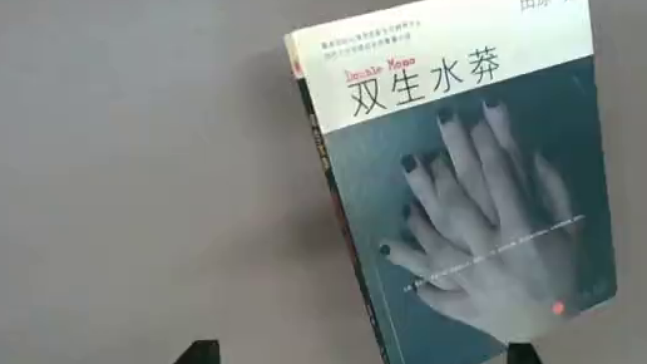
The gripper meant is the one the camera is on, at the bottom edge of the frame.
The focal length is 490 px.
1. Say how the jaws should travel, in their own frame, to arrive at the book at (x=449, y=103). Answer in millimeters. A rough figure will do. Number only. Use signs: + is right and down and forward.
+37, -84, +115
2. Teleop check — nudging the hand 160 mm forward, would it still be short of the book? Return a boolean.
false
